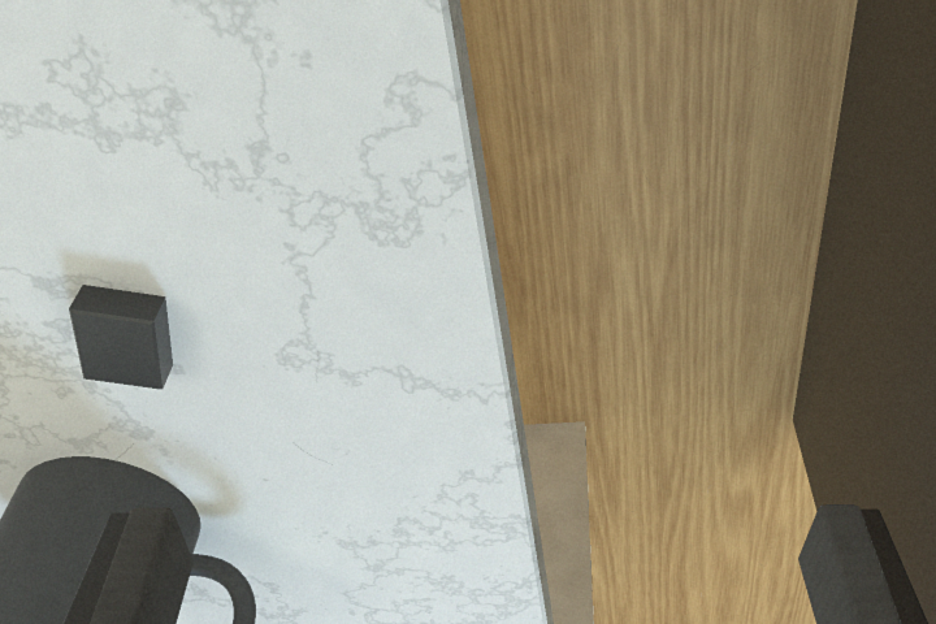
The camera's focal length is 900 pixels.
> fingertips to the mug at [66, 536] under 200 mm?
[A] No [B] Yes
[A] No
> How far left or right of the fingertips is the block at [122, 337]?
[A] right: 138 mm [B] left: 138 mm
[B] left: 138 mm
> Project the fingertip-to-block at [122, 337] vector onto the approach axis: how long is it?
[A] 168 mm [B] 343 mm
[A] 168 mm
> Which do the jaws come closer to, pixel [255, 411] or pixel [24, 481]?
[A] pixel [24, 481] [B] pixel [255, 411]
[B] pixel [255, 411]
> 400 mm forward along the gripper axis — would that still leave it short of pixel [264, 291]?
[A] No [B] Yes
[A] No
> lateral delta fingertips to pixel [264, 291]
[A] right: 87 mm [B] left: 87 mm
[B] left: 87 mm
